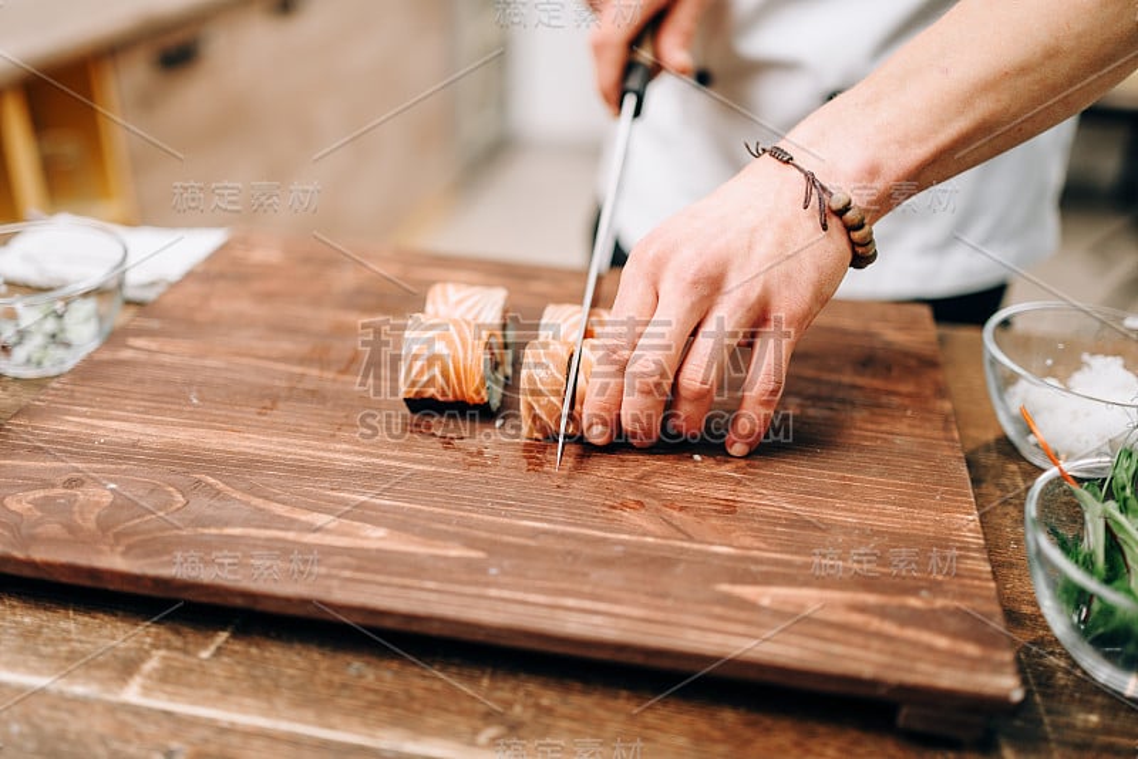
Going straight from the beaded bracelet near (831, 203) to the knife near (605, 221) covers 12.8 centimetres.
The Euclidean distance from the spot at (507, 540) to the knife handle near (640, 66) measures 31.5 centimetres.
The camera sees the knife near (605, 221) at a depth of 68.9 centimetres.
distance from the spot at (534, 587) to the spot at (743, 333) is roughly 17.5 centimetres
